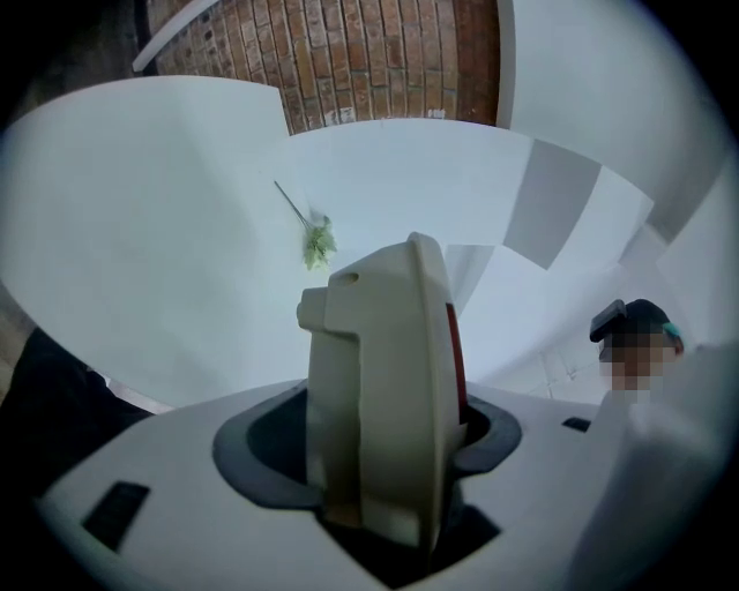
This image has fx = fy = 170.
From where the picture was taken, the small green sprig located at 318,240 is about 53.2 centimeters away.
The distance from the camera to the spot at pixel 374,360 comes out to 7.4 centimeters.
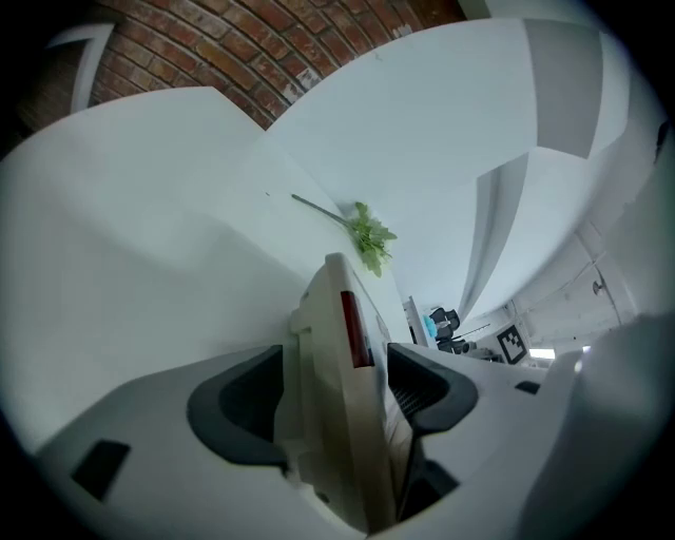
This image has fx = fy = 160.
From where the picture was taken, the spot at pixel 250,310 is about 10.5 centimeters away.
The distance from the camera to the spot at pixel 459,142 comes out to 27.4 centimeters.
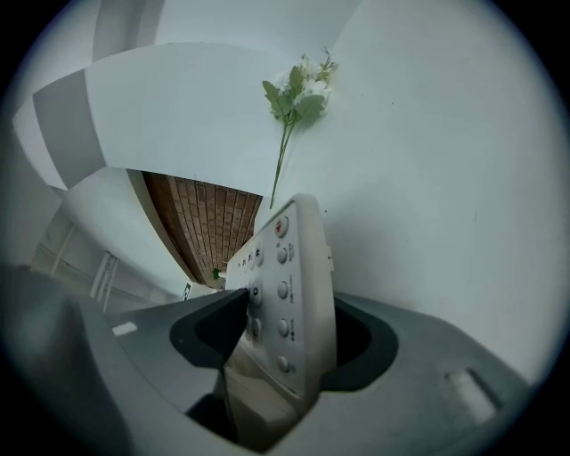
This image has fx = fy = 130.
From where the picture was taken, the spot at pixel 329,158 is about 13.0 centimeters away.
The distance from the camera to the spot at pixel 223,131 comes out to 29.5 centimeters.
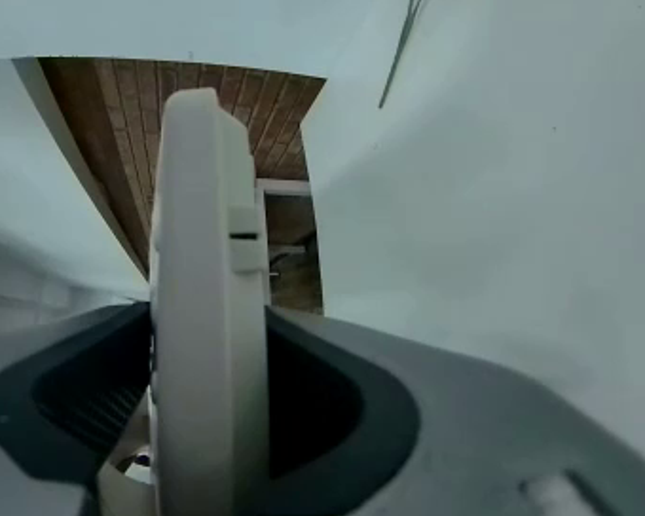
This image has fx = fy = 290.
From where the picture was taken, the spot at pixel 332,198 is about 49.1 centimeters away.
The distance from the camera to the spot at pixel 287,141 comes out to 94.8 centimeters.
